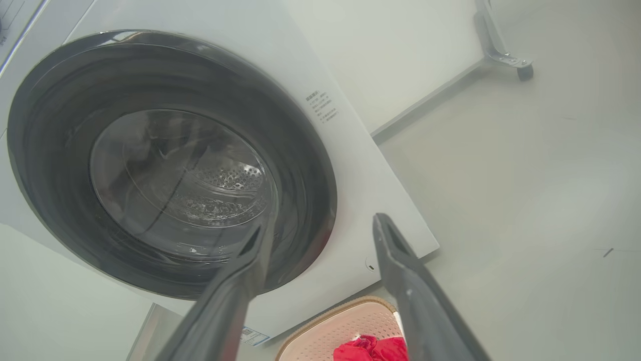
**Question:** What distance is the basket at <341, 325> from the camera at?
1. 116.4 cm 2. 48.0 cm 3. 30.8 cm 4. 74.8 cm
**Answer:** 2. 48.0 cm

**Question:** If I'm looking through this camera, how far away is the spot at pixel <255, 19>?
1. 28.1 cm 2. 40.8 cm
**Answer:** 1. 28.1 cm

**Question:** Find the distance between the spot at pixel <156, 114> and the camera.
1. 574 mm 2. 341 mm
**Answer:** 2. 341 mm

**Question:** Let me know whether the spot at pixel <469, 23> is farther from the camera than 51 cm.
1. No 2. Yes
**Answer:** 2. Yes

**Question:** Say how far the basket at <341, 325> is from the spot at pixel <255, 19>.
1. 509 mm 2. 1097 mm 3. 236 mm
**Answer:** 1. 509 mm

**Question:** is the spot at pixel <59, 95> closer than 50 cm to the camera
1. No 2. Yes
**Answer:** 2. Yes

